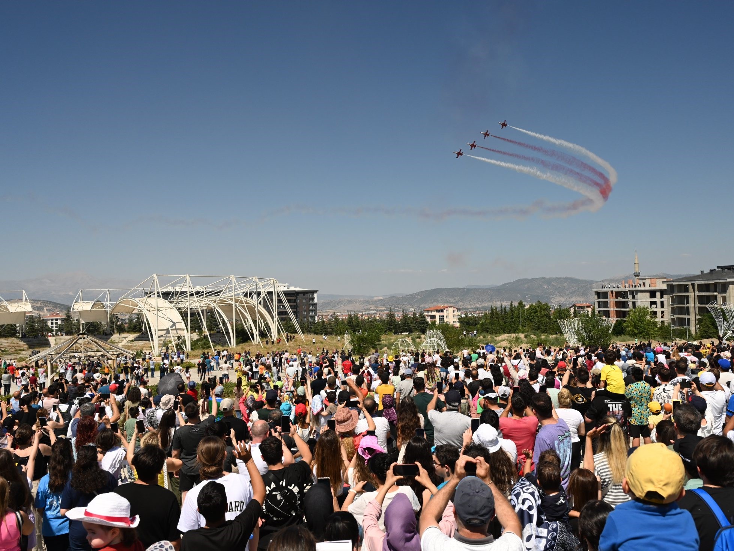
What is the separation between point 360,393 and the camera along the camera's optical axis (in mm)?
8537

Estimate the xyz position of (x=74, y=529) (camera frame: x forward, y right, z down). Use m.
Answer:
(4.27, -2.33, 2.03)

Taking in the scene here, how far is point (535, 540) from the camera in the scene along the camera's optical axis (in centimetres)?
378

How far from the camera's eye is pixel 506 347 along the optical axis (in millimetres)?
41708

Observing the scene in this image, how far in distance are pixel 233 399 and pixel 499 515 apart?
5.89m

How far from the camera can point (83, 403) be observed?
9007 mm

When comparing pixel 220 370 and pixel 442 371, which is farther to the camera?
pixel 220 370

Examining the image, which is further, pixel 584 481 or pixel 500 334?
pixel 500 334

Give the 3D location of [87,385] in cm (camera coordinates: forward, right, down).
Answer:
(1507, -787, 310)

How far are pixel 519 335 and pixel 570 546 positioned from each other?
5523 centimetres

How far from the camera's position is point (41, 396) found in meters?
11.8

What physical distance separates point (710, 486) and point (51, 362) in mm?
34747

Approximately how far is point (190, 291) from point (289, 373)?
3589 centimetres

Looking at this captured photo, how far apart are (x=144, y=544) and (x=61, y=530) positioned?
46.1 inches

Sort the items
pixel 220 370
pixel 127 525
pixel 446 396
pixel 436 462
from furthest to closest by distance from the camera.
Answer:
pixel 220 370
pixel 446 396
pixel 436 462
pixel 127 525

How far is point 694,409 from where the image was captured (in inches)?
214

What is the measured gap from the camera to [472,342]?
42319mm

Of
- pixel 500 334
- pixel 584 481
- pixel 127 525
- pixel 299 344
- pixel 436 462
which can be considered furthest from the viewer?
pixel 500 334

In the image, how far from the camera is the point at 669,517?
283 centimetres

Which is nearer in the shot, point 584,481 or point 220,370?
point 584,481

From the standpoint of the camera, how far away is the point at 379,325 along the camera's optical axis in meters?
71.6

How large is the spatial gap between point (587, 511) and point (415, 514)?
3.99 feet

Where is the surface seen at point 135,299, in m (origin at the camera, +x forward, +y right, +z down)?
(51.64, -22.34, 2.33)
